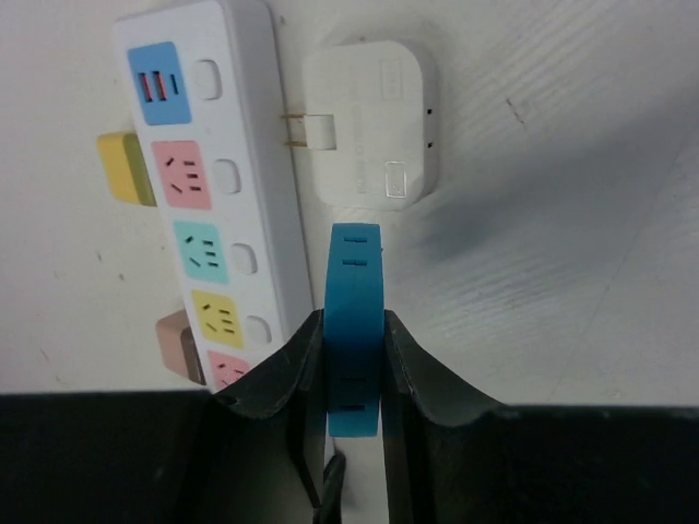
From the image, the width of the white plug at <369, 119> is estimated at 0.06m.
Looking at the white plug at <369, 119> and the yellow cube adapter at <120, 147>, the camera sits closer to the white plug.
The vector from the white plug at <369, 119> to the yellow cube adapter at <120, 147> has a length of 0.14m.
